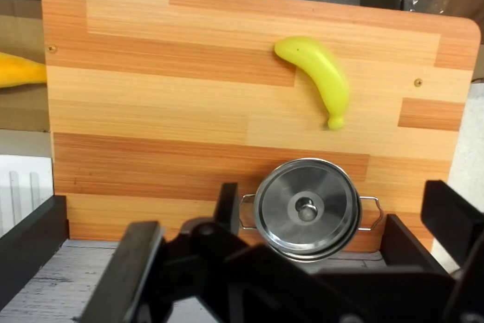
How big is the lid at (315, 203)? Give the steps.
Real size ≈ 10.1 cm
Edge pixels: (262, 236), (351, 182)
Size in the image = √((351 - 262)² + (236 - 182)²) = 104 px
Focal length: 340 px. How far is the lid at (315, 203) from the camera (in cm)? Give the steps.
Distance = focal length · real size / size in the image = 340 · 10.1 / 104 = 33.0 cm
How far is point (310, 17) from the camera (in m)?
0.31
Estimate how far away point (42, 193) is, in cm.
33.3
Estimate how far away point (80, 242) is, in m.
0.35
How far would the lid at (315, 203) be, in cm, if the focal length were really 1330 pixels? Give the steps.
Distance = focal length · real size / size in the image = 1330 · 10.1 / 104 = 129.2 cm
